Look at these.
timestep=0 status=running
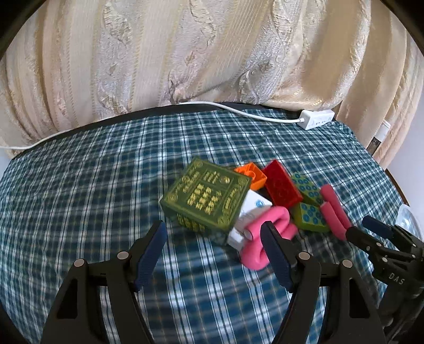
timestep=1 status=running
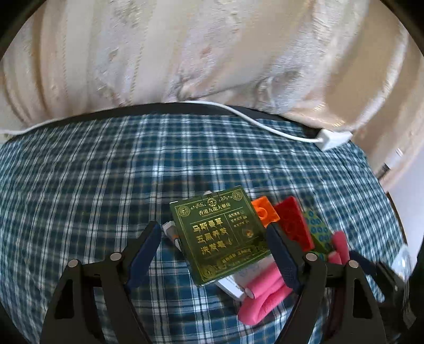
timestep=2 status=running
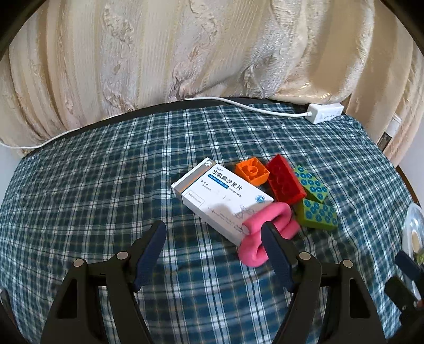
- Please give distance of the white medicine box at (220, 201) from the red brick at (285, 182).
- 8.1 centimetres.
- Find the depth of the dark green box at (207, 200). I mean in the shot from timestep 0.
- 13.8 centimetres.
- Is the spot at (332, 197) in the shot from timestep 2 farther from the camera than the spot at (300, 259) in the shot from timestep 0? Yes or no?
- Yes.
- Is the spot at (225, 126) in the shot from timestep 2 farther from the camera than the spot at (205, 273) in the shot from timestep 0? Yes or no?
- Yes.
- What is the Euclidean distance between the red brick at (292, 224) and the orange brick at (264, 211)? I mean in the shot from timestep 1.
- 3.4 centimetres.
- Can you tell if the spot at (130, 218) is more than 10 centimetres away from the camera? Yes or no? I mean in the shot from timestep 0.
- Yes.
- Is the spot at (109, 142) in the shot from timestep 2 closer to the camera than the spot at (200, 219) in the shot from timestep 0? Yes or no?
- No.
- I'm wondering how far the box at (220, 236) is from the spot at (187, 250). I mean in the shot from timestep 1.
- 2.5 centimetres.
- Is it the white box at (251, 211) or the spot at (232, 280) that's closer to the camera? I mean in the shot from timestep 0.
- The spot at (232, 280).
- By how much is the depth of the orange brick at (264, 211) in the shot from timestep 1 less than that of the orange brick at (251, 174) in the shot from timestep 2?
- 3.0 centimetres.
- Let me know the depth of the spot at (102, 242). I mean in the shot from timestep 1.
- 13.3 centimetres.
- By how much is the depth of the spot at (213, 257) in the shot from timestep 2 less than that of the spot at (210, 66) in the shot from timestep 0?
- 13.0 centimetres.
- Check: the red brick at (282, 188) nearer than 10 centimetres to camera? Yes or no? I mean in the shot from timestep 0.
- No.
